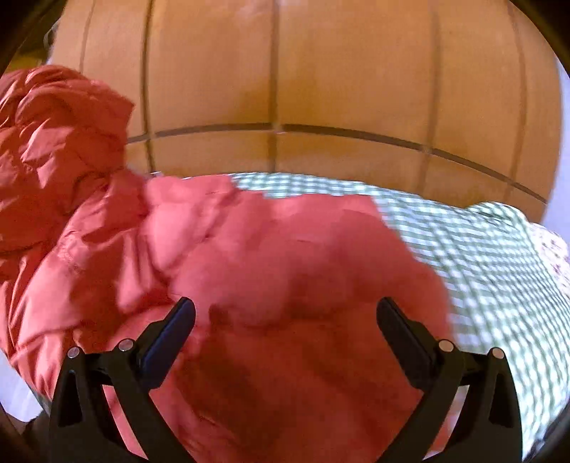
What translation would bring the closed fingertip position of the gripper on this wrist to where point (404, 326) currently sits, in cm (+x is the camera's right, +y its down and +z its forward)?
(5.3, 0.2, -4.6)

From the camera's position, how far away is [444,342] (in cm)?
6.5

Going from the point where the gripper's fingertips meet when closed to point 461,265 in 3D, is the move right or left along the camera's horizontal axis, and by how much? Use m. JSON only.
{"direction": "right", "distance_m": 0.310}

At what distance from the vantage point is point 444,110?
0.383 metres

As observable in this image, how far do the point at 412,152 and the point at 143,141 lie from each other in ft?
2.528

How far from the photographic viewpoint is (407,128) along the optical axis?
1.439 feet

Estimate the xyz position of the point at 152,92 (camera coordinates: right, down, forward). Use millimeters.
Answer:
(-368, -418, 429)

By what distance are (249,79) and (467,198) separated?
2.364ft

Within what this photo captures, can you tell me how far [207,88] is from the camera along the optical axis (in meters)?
0.431

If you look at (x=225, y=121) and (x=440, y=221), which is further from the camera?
(x=225, y=121)

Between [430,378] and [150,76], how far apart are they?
751 mm

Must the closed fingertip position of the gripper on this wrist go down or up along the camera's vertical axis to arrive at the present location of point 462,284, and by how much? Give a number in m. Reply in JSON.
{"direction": "down", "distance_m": 0.031}

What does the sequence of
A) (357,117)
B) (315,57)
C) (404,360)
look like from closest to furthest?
(404,360), (315,57), (357,117)

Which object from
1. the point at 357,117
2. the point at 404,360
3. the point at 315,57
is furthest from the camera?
the point at 357,117

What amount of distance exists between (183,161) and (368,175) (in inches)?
20.31

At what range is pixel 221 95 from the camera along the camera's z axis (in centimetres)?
44.3

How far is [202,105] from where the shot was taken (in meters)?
0.459

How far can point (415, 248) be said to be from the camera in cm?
33.0

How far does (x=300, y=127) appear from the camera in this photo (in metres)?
0.482

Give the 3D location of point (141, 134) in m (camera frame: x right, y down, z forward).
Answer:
(-0.430, -0.324, 0.505)

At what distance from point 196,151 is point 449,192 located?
0.747 meters

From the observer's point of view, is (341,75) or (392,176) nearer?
(341,75)

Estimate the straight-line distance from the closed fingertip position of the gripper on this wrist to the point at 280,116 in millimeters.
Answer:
478

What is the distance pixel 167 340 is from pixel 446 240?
1.504ft

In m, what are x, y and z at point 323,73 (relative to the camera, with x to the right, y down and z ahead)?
(0.091, -0.387, 0.391)

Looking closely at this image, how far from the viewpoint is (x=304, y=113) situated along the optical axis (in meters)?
0.458

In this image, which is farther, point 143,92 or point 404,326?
point 143,92
